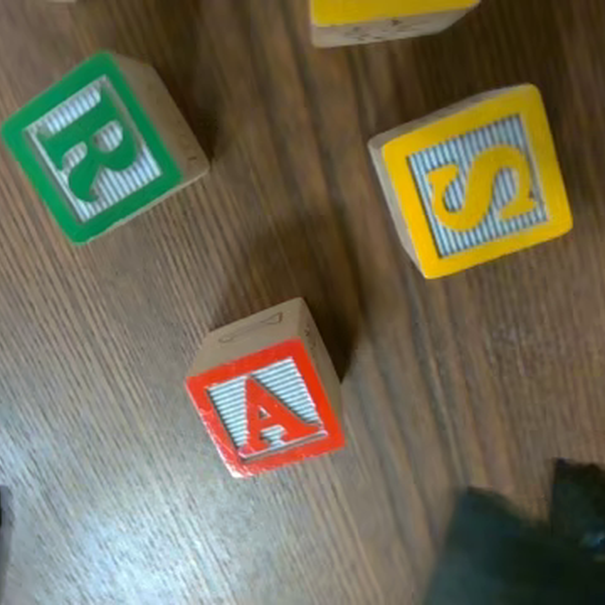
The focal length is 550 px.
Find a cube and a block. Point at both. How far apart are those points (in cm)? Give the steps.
Cube: at (464, 162), depth ≈ 10.7 cm
Block: at (99, 140), depth ≈ 11.3 cm
Offset in the image plane ≈ 7.4 cm
Depth offset = 11.3 - 10.7 = 0.6 cm
Straight-line distance = √(offset in the image plane² + depth offset²) = √(7.4² + 0.6²) = 7.4 cm
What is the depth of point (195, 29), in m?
0.133
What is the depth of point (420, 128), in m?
0.106
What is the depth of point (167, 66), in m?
0.137
